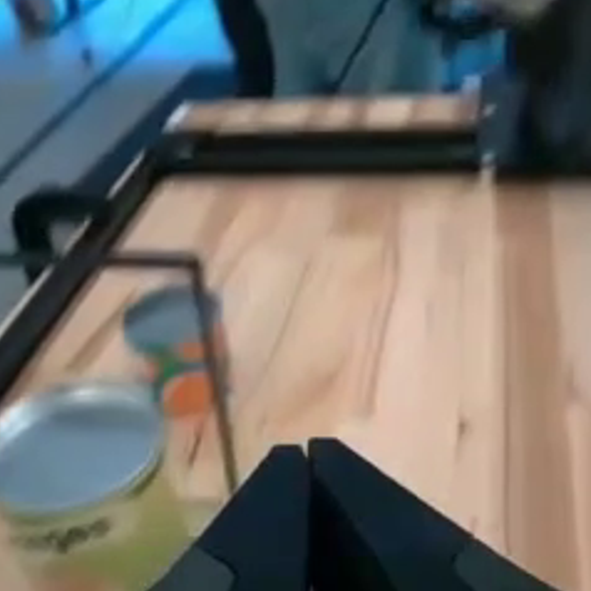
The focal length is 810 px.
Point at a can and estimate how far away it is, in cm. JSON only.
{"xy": [78, 485], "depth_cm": 26.8}
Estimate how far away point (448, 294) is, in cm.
56.9
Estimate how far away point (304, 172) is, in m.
0.756
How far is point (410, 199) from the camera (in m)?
0.688
